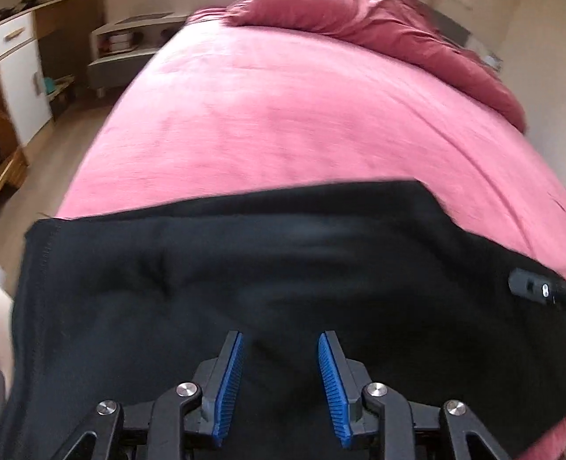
Does the gap between the lens and the black pants at 242,275 exceed 20 cm?
No.
how much deeper in the frame is the bed at 287,123 than the spot at 169,261
Tell me briefly.
Close to 14 cm.
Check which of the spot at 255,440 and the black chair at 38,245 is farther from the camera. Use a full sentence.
I can't tell, because I don't see any black chair.
